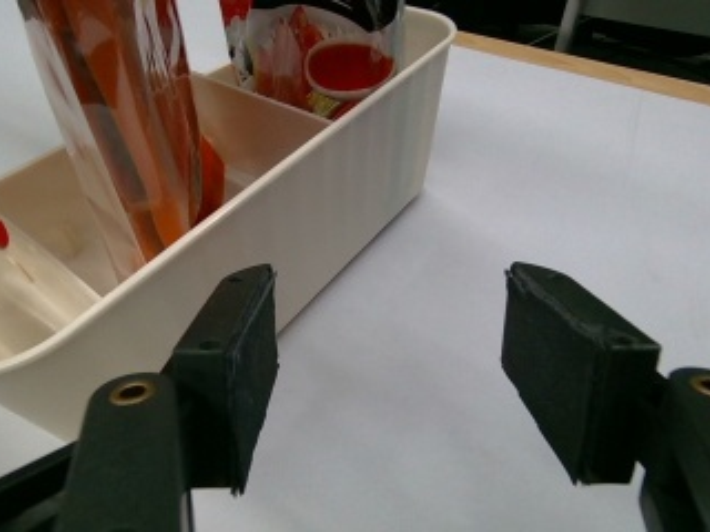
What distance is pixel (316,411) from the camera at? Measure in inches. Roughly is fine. 8 inches
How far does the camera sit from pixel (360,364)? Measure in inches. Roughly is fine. 8 inches
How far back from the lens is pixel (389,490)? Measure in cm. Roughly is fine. 17 centimeters
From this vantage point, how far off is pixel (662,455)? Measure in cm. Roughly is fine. 7 centimeters
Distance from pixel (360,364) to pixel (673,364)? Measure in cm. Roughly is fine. 13 centimeters
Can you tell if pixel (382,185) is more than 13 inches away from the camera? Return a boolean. False
